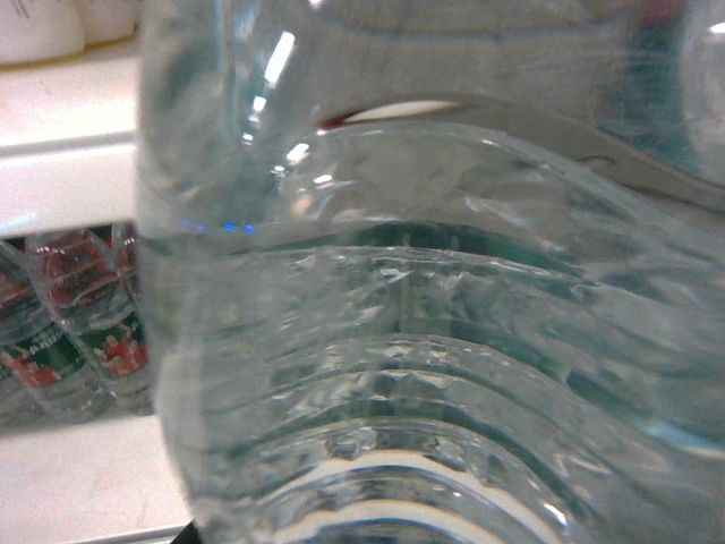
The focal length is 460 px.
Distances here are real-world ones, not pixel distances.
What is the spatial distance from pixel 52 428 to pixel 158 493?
144mm

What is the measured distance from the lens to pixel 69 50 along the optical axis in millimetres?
293

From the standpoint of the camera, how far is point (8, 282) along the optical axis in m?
0.326

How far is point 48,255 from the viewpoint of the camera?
0.317 meters

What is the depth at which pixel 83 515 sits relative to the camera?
364 mm

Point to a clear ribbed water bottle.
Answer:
[431,341]

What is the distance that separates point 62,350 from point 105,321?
0.200 ft

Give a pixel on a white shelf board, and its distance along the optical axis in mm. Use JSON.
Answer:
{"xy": [68, 477], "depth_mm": 389}

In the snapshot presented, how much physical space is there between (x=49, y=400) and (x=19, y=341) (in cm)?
7.0

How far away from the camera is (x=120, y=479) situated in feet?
1.259

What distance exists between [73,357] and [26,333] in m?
0.045

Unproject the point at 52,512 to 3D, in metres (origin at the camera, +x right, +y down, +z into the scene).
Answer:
(-0.259, 0.188, 0.368)

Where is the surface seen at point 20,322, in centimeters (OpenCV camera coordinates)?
(-26.2, 3.0, 33.9)

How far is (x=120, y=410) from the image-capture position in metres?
0.434

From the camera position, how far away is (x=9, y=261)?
32.3cm

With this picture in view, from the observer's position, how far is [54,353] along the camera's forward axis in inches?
14.43
